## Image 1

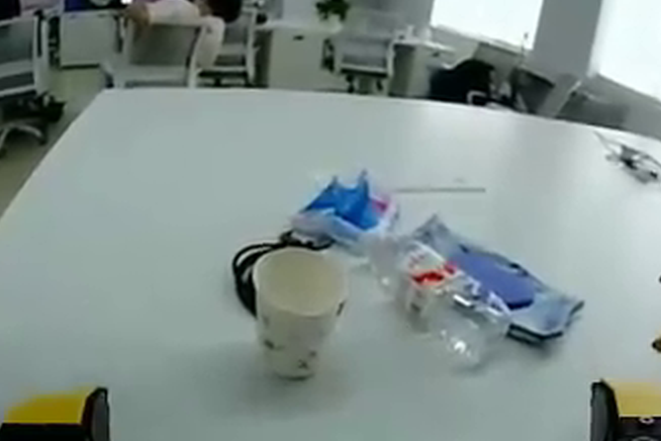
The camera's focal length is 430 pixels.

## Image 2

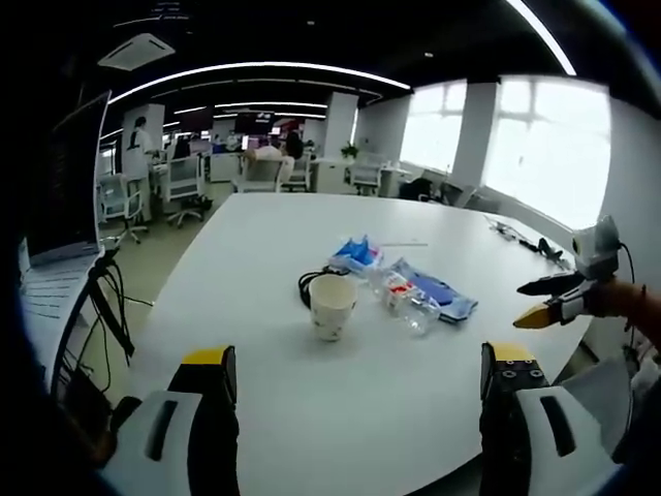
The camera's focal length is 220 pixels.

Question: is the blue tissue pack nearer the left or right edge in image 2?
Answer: right

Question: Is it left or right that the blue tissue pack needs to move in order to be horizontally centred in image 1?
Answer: left

